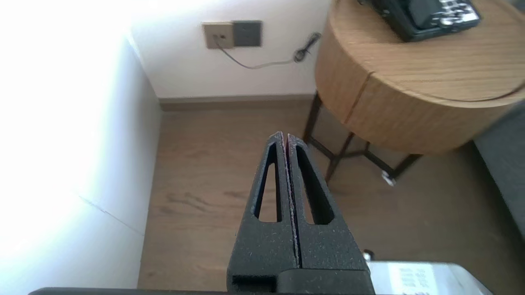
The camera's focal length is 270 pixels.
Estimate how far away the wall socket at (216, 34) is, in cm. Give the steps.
Physical size ≈ 8.7 cm
Opposite edges: (204, 35), (233, 34)
Apparent size = √((233 - 204)² + (35 - 34)²) = 29 px
Depth = focal length · physical size / apparent size = 270 · 8.7 / 29 = 81.0 cm
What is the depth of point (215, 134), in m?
1.069
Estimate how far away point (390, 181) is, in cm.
95.9
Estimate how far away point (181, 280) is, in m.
0.817
